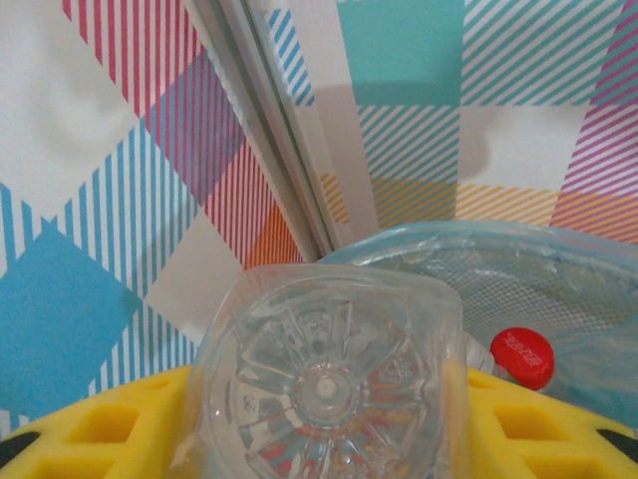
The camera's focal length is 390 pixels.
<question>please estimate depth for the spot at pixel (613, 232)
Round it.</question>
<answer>Approximately 14 in.</answer>
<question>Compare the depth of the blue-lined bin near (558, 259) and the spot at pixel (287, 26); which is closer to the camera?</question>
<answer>The blue-lined bin near (558, 259).</answer>
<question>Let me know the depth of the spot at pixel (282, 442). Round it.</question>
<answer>The depth is 3 in.</answer>
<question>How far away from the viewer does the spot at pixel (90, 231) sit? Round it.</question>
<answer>Somewhere near 9 in.</answer>
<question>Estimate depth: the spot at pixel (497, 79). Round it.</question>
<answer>Close to 11 in.</answer>
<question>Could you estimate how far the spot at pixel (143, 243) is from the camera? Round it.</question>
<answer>11 in or so.</answer>
